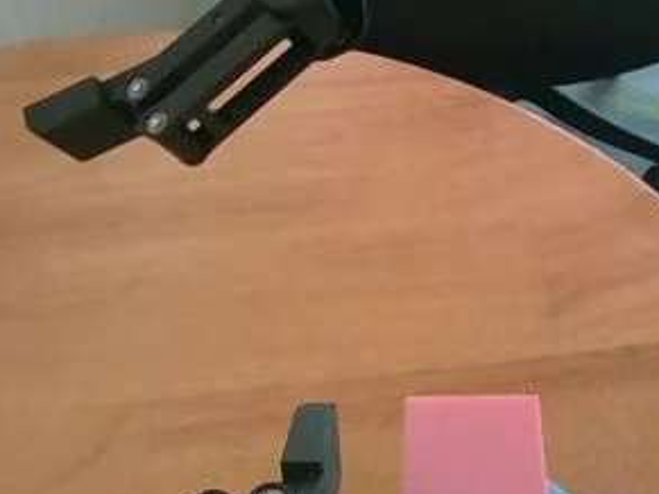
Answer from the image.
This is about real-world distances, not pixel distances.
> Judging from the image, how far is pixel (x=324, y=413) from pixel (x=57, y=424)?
172 mm
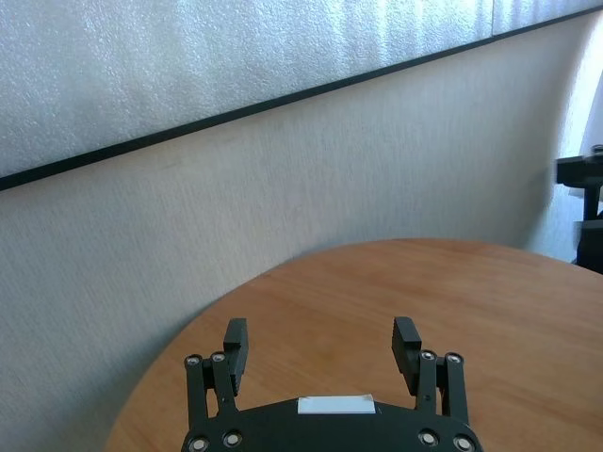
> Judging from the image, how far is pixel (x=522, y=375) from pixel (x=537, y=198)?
1000 mm
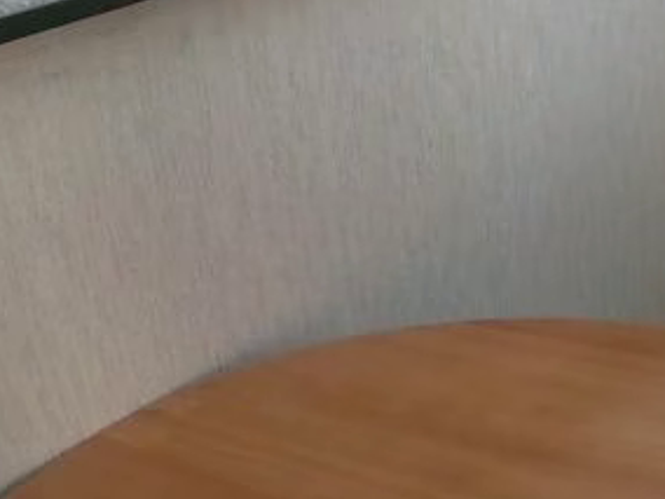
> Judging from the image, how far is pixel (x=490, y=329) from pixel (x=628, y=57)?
356 mm
